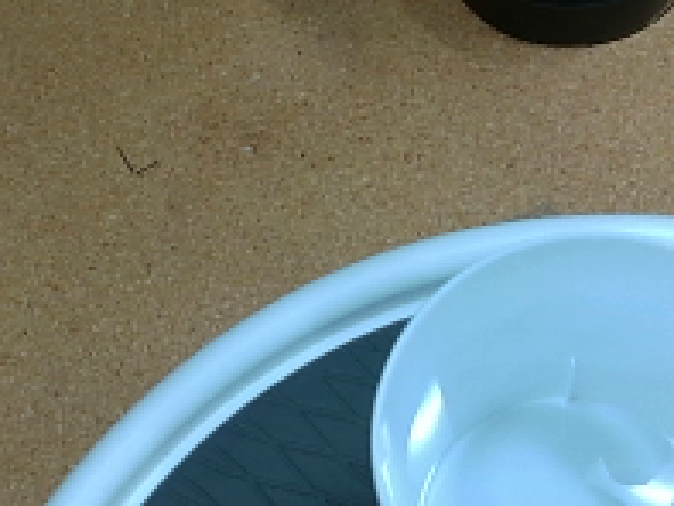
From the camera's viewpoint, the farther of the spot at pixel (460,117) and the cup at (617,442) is the spot at pixel (460,117).
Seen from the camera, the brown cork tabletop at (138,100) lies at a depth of 54 centimeters.
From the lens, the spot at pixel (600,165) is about 49 centimeters away.
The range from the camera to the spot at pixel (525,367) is 22 centimeters.
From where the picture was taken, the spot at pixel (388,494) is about 16 centimeters away.
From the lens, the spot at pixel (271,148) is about 52 centimeters away.
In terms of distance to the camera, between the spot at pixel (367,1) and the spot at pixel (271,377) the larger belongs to the spot at pixel (367,1).
